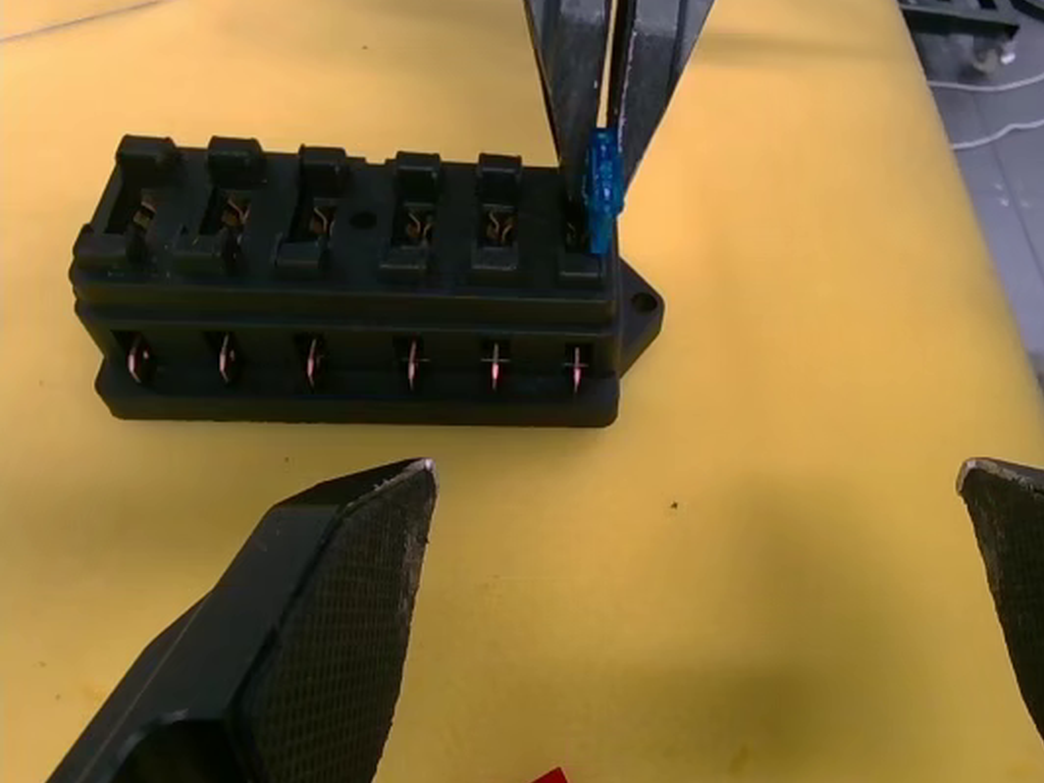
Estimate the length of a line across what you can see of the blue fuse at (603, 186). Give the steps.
True size ~ 2.1 cm
Opposite edges: (603, 128), (603, 254)
Size in the image = 254 - 128 = 126 px
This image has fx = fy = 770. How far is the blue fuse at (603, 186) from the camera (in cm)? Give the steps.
Depth = focal length * true size / size in the image = 770 * 2.1 / 126 = 12.8 cm
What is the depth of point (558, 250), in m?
0.135
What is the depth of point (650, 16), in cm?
12.5
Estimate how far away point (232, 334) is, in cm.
13.3
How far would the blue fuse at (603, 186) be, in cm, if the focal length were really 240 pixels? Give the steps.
Depth = focal length * true size / size in the image = 240 * 2.1 / 126 = 4.0 cm
